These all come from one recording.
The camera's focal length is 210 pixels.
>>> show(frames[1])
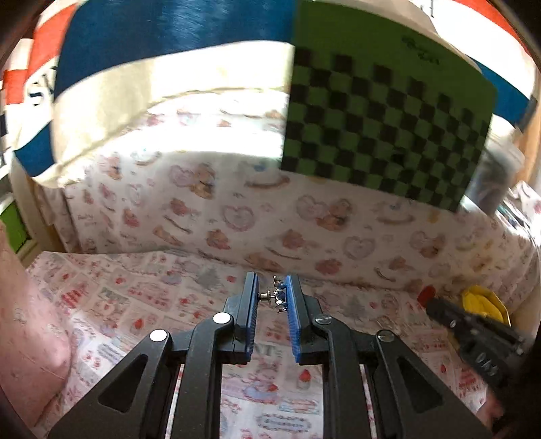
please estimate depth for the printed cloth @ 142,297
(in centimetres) 19.9 cm
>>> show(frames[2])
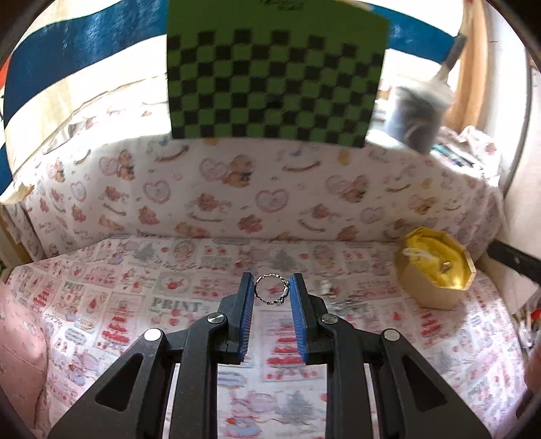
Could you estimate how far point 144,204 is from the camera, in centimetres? 21.9 cm
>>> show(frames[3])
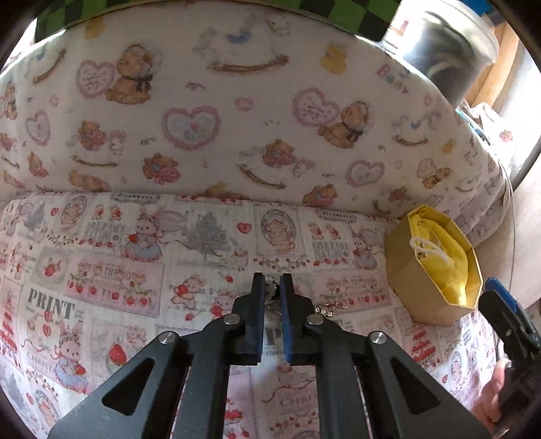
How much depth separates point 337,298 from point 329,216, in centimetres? 4.4 cm
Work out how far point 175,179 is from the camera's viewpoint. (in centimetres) 14.0 cm
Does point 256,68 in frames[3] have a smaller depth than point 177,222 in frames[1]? yep
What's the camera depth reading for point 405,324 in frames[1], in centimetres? 19.3 cm
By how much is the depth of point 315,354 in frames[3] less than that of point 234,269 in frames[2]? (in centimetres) 16.3 cm
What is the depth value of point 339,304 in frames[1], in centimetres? 21.7 cm
